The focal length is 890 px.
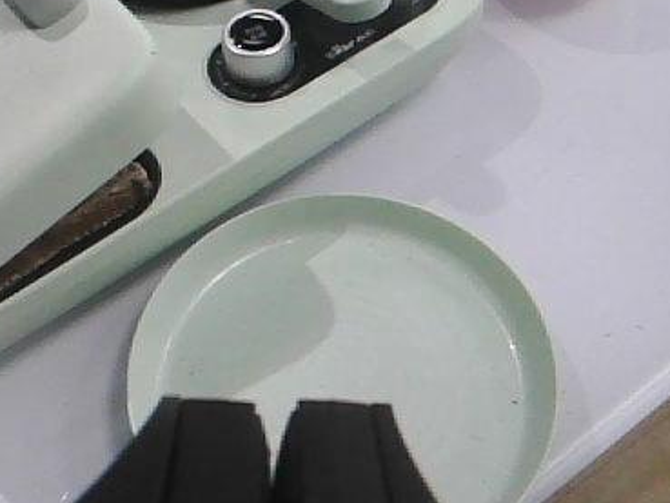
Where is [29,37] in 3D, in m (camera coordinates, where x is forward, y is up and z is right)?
(0.344, 0.084, -0.120)

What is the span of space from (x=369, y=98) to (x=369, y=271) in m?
0.084

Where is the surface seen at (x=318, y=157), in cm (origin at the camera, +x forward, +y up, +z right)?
(47.4, 5.0, -0.9)

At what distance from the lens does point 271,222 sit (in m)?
0.432

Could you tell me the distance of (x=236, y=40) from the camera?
0.412 m

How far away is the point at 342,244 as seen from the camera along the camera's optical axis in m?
0.436

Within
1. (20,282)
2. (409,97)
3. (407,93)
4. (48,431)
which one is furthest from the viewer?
(409,97)

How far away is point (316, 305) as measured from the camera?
418mm

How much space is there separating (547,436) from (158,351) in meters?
0.171

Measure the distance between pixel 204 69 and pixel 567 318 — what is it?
208mm

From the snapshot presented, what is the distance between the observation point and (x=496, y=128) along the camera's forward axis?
486 millimetres

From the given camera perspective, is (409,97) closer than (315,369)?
No

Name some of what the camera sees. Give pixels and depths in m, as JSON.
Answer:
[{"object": "pale green plate", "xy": [340, 360], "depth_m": 0.402}, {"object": "bread", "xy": [68, 231], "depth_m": 0.365}, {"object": "mint-green breakfast maker", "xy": [60, 106], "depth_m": 0.329}]

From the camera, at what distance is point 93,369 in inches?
16.02

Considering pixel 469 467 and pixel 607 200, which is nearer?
pixel 469 467

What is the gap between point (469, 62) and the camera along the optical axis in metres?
0.513

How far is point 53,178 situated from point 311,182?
0.531 feet

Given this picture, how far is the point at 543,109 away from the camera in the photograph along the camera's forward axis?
493 millimetres
